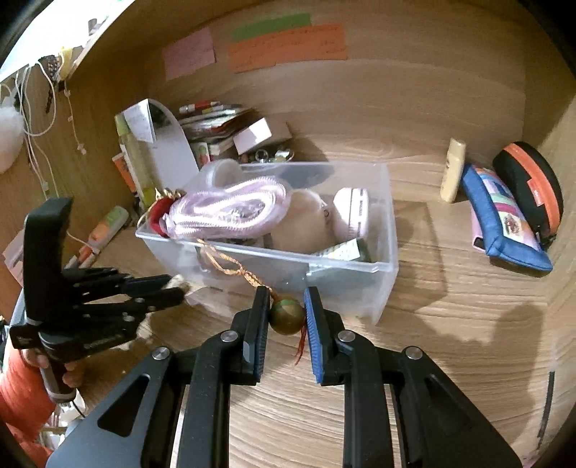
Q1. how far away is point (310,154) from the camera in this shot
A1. 0.382 m

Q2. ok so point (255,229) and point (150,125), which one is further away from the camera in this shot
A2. point (150,125)

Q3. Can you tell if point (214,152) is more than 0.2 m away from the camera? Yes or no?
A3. yes

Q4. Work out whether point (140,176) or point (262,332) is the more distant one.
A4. point (140,176)

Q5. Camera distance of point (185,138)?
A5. 0.298 m

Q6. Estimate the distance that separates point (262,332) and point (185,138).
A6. 0.326 m

